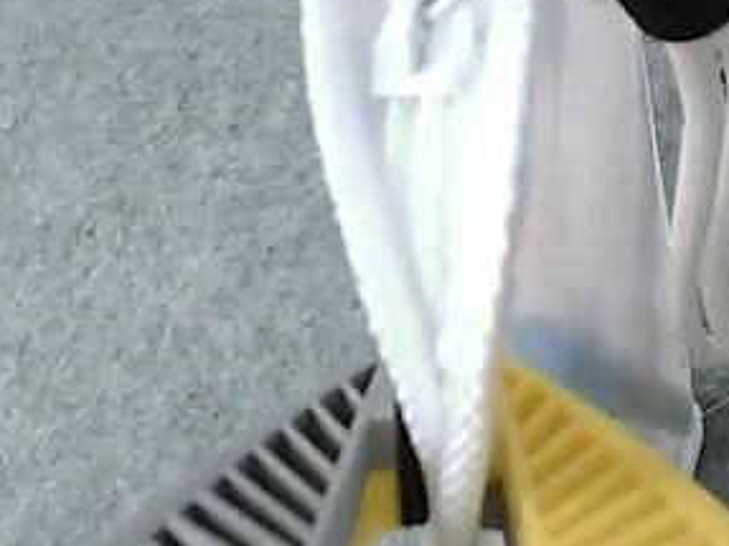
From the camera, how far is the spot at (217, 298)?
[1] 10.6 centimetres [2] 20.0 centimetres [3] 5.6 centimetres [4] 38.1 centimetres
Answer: 4
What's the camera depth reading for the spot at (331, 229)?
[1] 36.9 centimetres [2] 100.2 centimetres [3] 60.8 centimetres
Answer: 1
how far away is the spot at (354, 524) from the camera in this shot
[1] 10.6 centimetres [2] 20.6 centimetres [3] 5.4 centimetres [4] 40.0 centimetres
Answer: 1
